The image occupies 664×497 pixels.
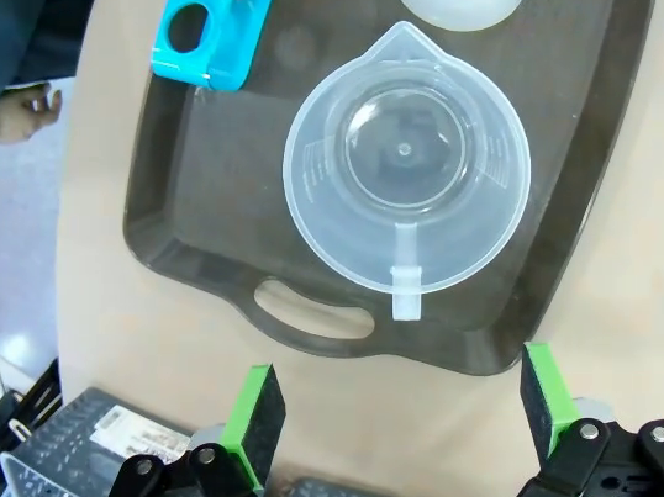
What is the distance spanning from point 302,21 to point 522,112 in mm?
149

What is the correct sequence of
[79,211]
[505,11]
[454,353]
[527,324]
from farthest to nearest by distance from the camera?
[79,211]
[454,353]
[527,324]
[505,11]

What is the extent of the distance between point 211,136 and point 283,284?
114mm

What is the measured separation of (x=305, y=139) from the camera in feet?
0.58

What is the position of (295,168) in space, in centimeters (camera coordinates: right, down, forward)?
(-1.5, -3.2, 17.7)

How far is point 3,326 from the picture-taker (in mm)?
1615

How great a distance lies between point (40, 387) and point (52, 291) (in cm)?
42.6

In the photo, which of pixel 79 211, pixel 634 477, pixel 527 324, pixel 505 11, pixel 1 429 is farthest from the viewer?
pixel 1 429

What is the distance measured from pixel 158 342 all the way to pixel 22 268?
5.137 ft

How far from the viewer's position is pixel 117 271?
0.34 m

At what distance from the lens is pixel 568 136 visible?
9.93 inches

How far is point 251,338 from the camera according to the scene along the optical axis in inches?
13.32

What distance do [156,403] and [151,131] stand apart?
24.9cm

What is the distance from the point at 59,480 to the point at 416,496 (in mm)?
309

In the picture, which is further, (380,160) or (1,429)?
(1,429)

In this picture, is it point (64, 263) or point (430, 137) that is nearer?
point (430, 137)

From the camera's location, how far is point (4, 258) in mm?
1494

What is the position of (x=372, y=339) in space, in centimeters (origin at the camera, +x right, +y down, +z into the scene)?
(2.6, 6.1, 29.5)

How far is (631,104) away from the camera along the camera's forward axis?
0.794 ft

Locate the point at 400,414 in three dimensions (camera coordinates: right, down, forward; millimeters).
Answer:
(54, 134, 341)

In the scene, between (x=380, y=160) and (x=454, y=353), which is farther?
(x=454, y=353)

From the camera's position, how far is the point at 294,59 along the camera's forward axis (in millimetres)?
265

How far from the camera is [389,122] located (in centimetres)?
26.2
